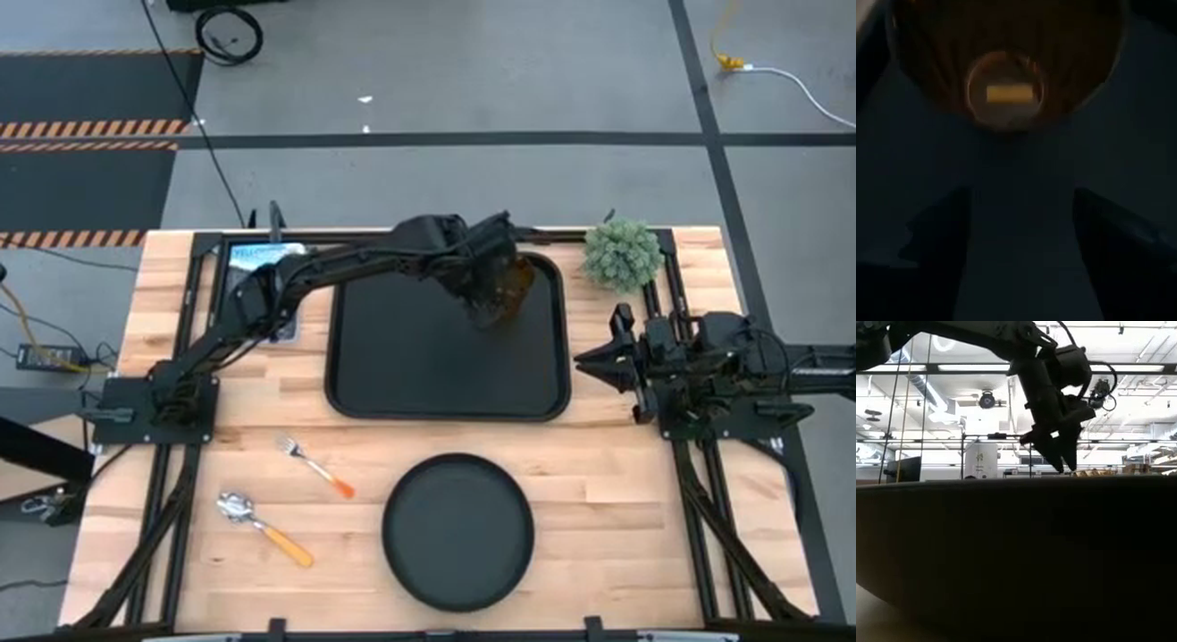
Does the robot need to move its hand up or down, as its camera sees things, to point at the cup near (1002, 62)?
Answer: up
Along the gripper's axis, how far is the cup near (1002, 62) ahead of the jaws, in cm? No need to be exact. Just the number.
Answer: 11
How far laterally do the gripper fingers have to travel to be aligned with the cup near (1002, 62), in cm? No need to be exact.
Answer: left by 1
